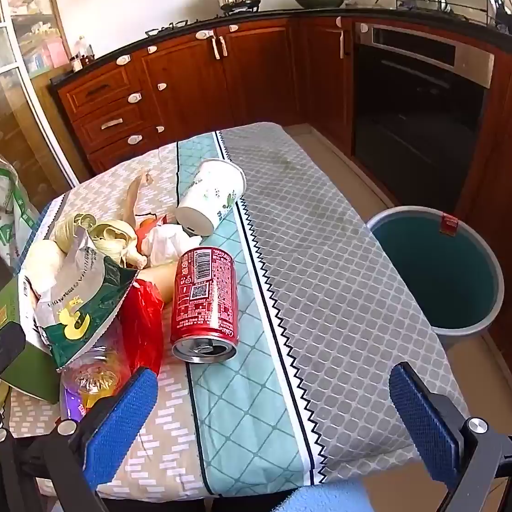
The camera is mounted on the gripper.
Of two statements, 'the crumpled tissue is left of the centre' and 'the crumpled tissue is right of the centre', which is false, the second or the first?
the second

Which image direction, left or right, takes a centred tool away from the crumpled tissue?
right

